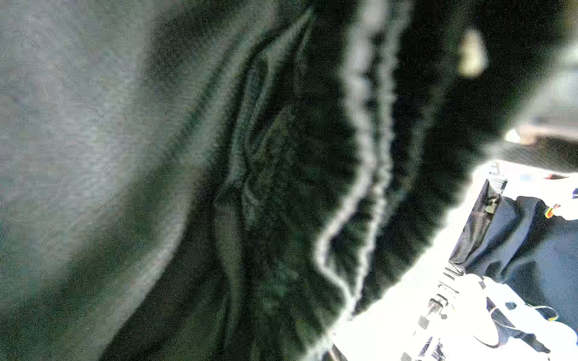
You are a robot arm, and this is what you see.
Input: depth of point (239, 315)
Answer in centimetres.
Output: about 7.6 centimetres
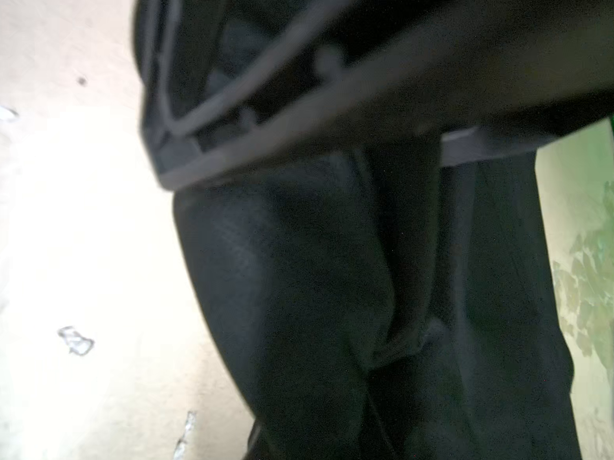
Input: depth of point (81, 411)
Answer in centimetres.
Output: about 9.4 centimetres
